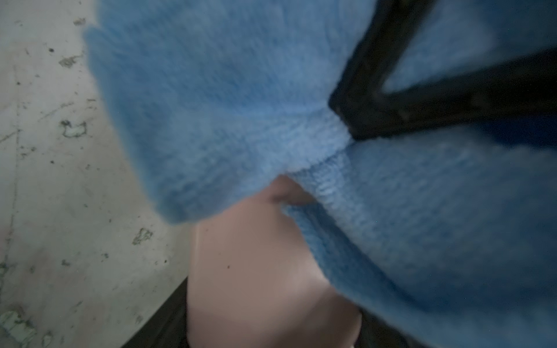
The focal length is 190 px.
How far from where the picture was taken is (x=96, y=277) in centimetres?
9.3

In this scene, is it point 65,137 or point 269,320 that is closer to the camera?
point 269,320

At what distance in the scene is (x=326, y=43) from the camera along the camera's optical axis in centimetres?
4.9

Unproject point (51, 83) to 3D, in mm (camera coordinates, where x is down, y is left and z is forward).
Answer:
(-44, 121, 105)

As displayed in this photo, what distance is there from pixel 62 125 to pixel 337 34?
139mm

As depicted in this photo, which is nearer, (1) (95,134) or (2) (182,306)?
(2) (182,306)

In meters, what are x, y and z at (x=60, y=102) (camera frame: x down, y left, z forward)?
(-0.034, 0.115, 0.104)

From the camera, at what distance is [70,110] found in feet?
0.34

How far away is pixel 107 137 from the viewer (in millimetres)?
105

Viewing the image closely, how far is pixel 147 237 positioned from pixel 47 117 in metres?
0.08

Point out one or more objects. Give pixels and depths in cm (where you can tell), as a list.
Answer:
- pink eyeglass case (256, 264)
- bench (60, 180): 9.8 cm
- fluffy blue cloth (225, 105)

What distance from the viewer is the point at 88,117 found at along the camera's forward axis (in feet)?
0.34

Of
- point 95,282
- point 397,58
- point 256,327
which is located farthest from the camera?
point 95,282

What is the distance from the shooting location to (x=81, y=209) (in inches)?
3.81

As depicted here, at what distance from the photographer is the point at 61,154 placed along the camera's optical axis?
100 mm

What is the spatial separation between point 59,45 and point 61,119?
0.04 meters

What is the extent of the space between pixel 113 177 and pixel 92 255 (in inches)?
1.41

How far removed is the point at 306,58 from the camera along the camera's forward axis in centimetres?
4.9
